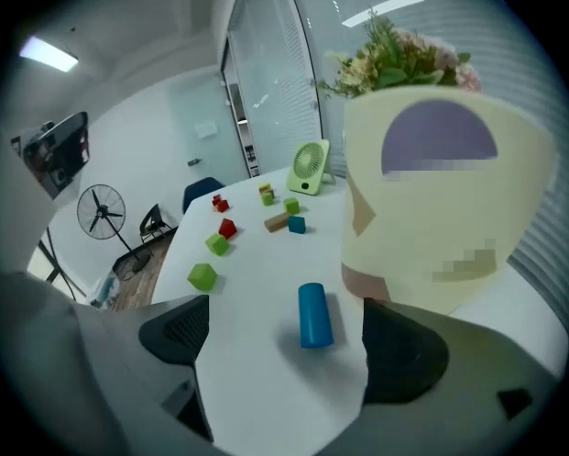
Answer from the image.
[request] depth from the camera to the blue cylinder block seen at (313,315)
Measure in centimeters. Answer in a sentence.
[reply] Along the camera's viewing axis, the blue cylinder block seen at (313,315) is 11.5 centimeters out.
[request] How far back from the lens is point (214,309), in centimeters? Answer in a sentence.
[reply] Point (214,309) lies at roughly 15.7 centimeters from the camera.
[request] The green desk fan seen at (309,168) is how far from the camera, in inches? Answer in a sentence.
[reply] From the viewpoint of this photo, the green desk fan seen at (309,168) is 15.4 inches away.
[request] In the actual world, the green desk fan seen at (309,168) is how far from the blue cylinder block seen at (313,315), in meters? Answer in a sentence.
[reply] The straight-line distance between the green desk fan seen at (309,168) and the blue cylinder block seen at (313,315) is 0.381 meters.
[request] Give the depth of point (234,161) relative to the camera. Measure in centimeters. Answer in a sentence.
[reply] From the lens, point (234,161) is about 206.9 centimeters away.
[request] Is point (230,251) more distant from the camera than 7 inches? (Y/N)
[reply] Y
